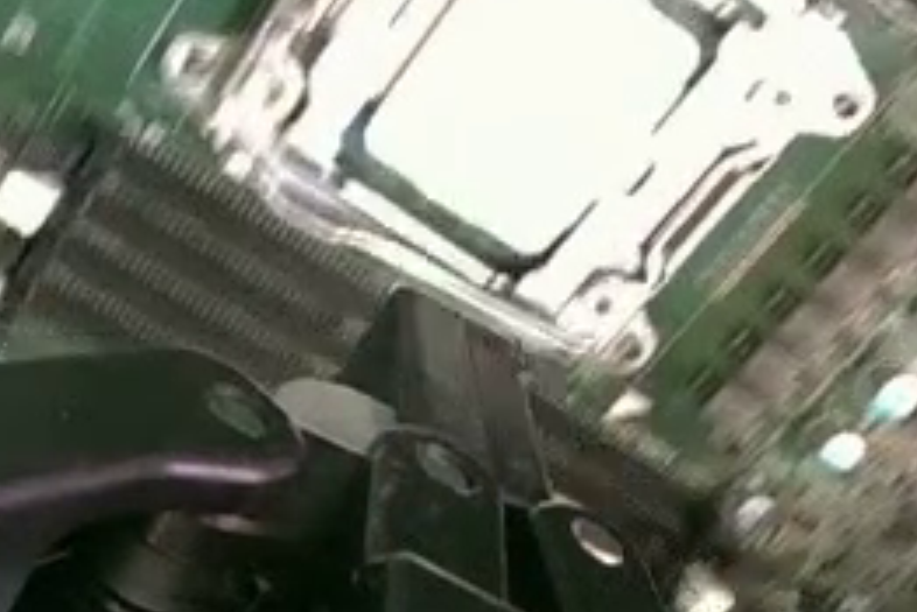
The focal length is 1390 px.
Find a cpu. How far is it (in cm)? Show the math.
Position in the image: (544, 85)
Opposite edges: (434, 28), (627, 173)
Size in pixels = √((627 − 434)² + (173 − 28)²) = 241 px
Physical size ≈ 4.1 cm
Depth = focal length × physical size ÷ size in pixels = 1390 × 4.1 ÷ 241 = 23.6 cm
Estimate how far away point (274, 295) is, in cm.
25.0
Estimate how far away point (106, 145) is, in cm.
23.1
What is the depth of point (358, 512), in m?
0.118
